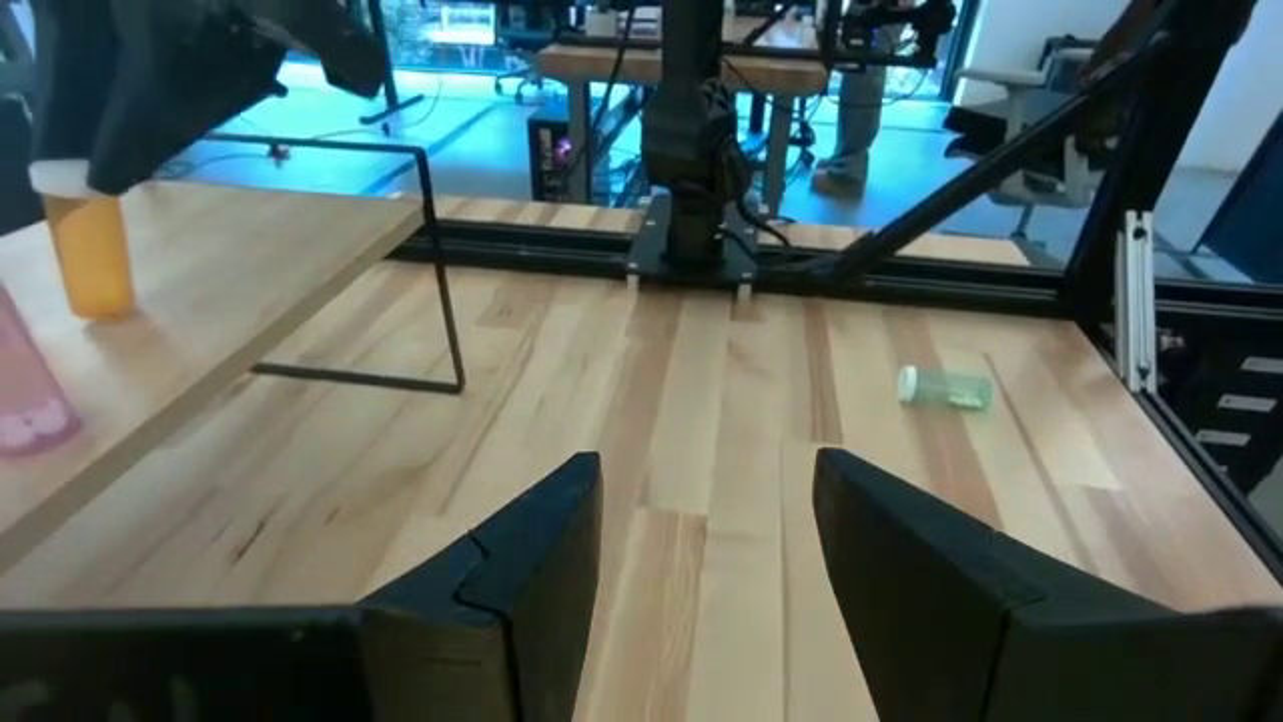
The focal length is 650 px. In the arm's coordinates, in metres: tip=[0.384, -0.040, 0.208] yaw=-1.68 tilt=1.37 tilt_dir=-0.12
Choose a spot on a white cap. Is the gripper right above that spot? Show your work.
White cap: pixel (907, 384)
Going straight down, the gripper lands: below the picture
Error right in the picture ≈ 0.193 m
Error up in the picture ≈ 0.331 m
Picture right, in the arm's axes = (cos(yaw), sin(yaw)) = (cos(-1.68), sin(-1.68)) = (-0.109, -0.994)
Picture up, in the arm's axes = (-sin(yaw), cos(yaw)) = (0.994, -0.109)
Move = error right × picture right + error up × picture up = 0.193 × (-0.109, -0.994) + 0.331 × (0.994, -0.109) = (0.308, -0.228) m
New position = tip + move = (0.384, -0.040) + (0.308, -0.228) = (0.692, -0.268) m
Distance to move = √(0.308² + (-0.228)²) = 0.383 m
Lined up (within 0.02 m)? 0.383 ≥ 0.02, so no
